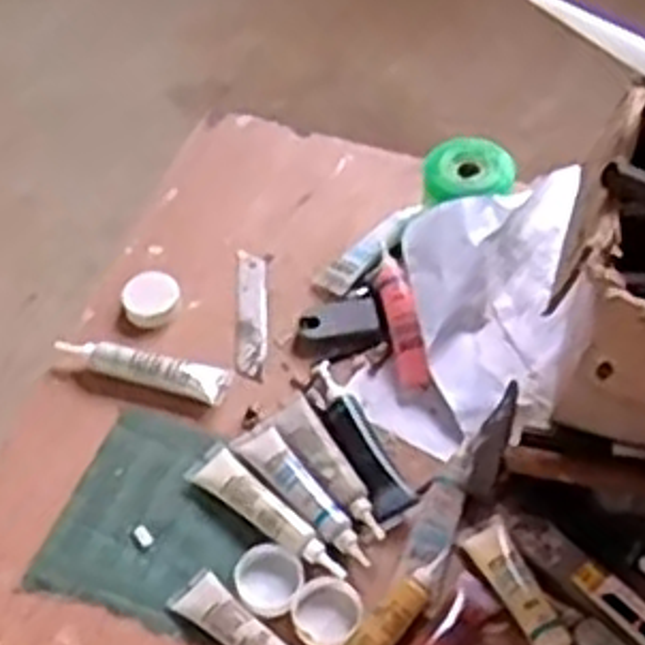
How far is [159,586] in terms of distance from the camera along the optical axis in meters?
0.632

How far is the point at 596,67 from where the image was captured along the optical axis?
210.4 cm

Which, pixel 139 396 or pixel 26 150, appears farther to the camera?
pixel 26 150

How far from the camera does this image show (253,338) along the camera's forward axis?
73.0 centimetres

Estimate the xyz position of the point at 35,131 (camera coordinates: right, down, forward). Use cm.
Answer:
(-48.1, -32.0, 201.2)

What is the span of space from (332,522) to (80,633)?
0.143m

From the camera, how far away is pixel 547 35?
211.4 centimetres

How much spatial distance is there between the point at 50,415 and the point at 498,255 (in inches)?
11.33

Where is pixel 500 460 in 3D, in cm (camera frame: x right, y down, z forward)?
(9.7, 7.5, 66.0)

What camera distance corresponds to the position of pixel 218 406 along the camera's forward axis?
0.700m

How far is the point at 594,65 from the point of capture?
6.901 ft

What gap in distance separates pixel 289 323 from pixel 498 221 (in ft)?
0.459

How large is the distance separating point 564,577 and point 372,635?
0.106 metres

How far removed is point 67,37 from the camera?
2.152 meters

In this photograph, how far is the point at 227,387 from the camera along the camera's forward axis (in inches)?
27.86

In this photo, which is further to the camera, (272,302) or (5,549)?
(272,302)

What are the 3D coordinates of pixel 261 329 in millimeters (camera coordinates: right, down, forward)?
(-37, 5, 735)

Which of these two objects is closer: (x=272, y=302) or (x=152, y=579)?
(x=152, y=579)

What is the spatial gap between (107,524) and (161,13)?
1671 mm

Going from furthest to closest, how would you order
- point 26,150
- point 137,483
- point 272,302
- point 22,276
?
1. point 26,150
2. point 22,276
3. point 272,302
4. point 137,483

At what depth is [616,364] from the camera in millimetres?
582

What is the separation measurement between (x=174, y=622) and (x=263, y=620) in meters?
0.047

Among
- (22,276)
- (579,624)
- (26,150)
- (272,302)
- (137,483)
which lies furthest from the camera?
(26,150)
